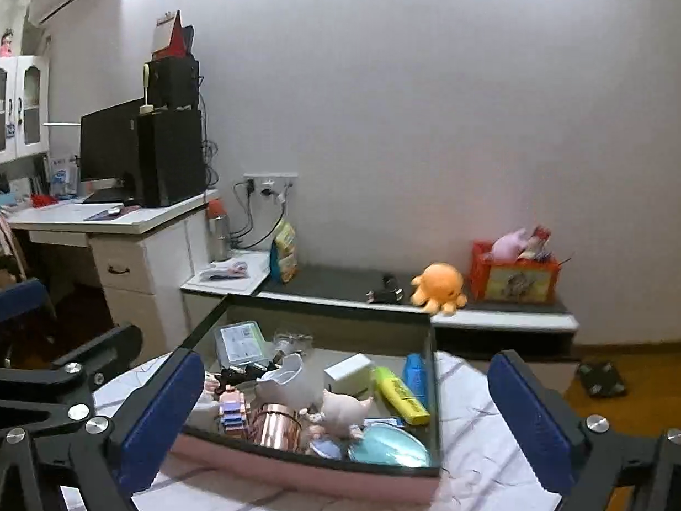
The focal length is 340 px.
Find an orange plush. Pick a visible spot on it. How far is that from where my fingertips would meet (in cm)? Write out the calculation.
Where the fingertips would meet: at (346, 350), depth ≈ 12.9 cm
Orange plush: at (440, 282), depth ≈ 111.0 cm
Ahead = object depth − fingertip depth = 111.0 − 12.9 = 98.1 cm
Right of the fingertips ≈ 32.5 cm
Down from the fingertips ≈ 5.2 cm
Distance = √(ahead² + right² + down²) = √(98.1² + 32.5² + 5.2²) = 103.5 cm
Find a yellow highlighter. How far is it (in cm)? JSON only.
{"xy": [392, 387], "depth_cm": 33.7}
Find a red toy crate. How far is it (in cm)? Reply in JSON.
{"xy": [530, 282], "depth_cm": 112.8}
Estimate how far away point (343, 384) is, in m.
0.338
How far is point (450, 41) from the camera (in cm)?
106.7
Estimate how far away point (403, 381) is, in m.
0.373
